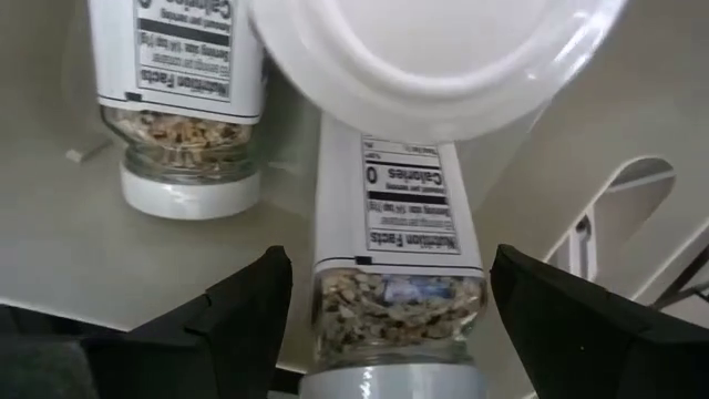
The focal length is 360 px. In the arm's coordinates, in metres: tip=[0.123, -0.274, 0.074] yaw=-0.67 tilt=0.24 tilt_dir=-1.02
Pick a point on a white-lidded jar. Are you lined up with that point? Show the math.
White-lidded jar: pixel (400, 244)
Spot straight below the gripper: (390, 265)
Gap right in the image: about -0.005 m, ignoring height (the point only appears right of the landing spot because of the viewpoint)
Gap up in the image: about 0.019 m
Image right, in the arm's axes = (cos(yaw), sin(yaw)) = (cos(-0.67), sin(-0.67)) = (0.784, -0.621)
Image up, in the arm's axes = (-sin(yaw), cos(yaw)) = (0.621, 0.784)
Move = gap right * image right + gap up * image up = -0.005 * (0.784, -0.621) + 0.019 * (0.621, 0.784) = (0.008, 0.018) m
New position = tip + move = (0.123, -0.274) + (0.008, 0.018) = (0.131, -0.256) m
Length of the move = sqrt(0.008^2 + 0.018^2) = 0.01970 m
Lined up (within 0.02 m)? 0.01970 < 0.02, so yes
